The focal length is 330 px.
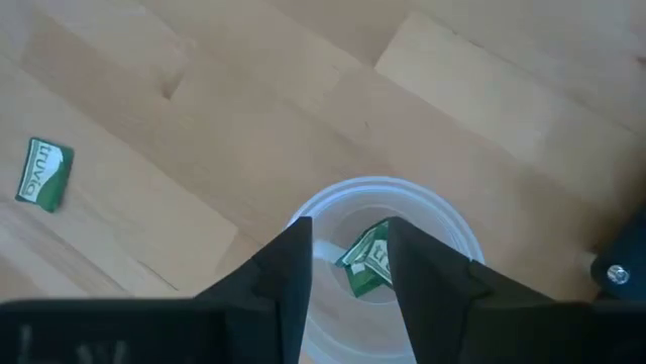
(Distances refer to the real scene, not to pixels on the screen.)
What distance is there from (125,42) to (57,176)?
119 millimetres

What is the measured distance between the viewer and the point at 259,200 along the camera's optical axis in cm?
23.0

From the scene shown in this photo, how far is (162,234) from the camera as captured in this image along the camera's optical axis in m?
0.245

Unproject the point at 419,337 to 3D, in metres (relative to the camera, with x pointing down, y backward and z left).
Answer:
(0.039, -0.084, -0.025)

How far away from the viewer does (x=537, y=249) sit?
19.7 cm

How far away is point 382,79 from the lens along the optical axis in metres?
0.211

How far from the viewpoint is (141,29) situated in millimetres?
242

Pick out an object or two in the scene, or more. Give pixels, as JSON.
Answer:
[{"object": "clear round tub", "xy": [379, 197]}]

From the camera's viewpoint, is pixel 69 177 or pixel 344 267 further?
pixel 69 177

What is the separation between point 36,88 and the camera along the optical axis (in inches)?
10.25

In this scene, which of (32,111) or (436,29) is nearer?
(436,29)

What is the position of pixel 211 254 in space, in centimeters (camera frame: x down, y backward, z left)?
(5.1, -23.8, 7.9)

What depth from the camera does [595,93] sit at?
0.188 metres

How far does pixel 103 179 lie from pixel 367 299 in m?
0.217

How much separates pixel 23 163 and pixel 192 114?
0.156 meters

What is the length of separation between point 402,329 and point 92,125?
0.271 metres

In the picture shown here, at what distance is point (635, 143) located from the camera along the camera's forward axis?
18.5 cm
